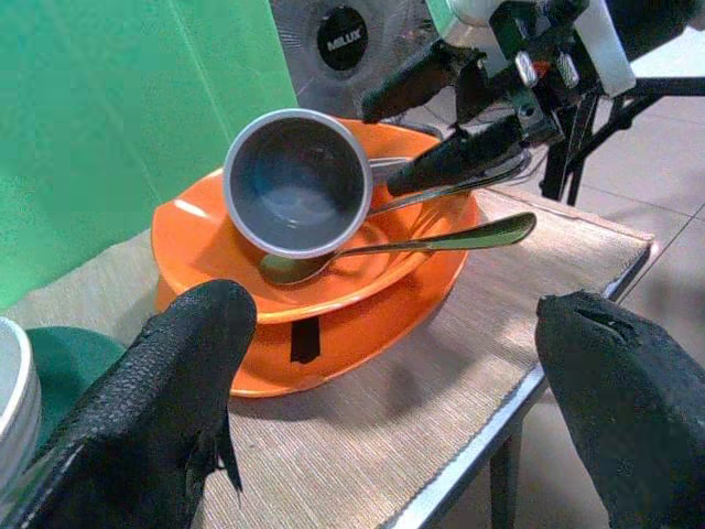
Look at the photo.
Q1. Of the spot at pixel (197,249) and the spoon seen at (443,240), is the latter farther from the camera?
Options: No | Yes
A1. No

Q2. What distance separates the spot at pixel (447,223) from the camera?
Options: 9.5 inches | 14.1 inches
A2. 9.5 inches

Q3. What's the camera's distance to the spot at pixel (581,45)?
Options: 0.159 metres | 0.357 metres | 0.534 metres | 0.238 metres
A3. 0.159 metres

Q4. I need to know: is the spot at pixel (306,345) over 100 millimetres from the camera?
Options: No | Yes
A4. Yes

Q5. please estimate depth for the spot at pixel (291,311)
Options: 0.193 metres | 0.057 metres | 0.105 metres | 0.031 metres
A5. 0.193 metres

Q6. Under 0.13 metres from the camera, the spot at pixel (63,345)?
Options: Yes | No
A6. No

